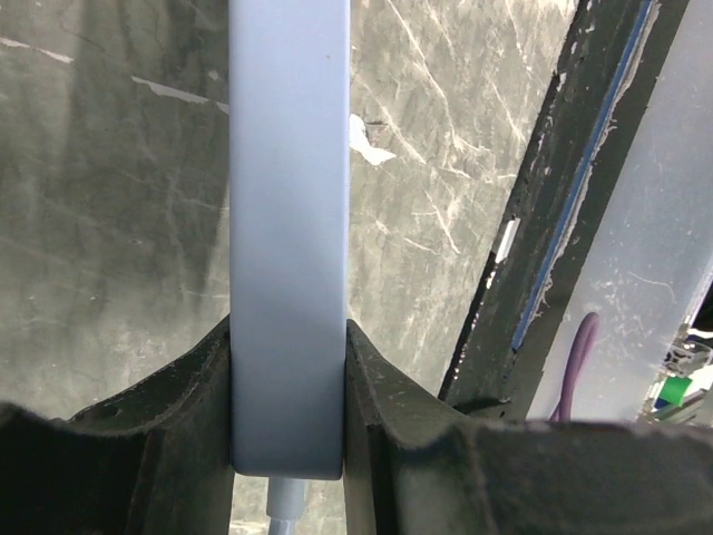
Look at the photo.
Ranking pixel column 654, row 270 and pixel column 306, row 256 by distance from the camera, which comes out farther?
Answer:
pixel column 654, row 270
Please give distance of pixel column 211, row 81 from pixel column 253, row 259.
Answer:
77 millimeters
How far off is pixel column 211, row 81 from whoever took this picture?
Answer:
150 millimeters
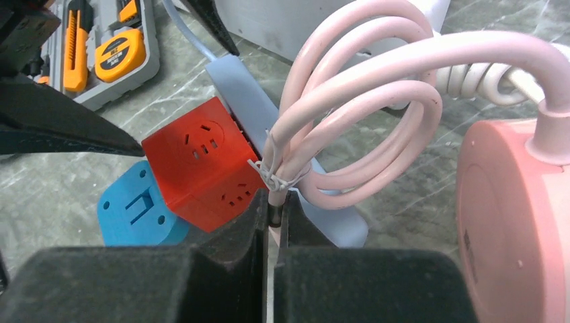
Ranking pixel column 286, row 44 and pixel column 179, row 101 by distance from the camera, which comes out farther?
Answer:
pixel column 179, row 101
Please give distance of pixel column 2, row 149 from pixel column 393, row 120.
Answer:
222 millimeters
How far off is pixel column 39, row 70 from whoever took this picture?
Answer:
356 millimeters
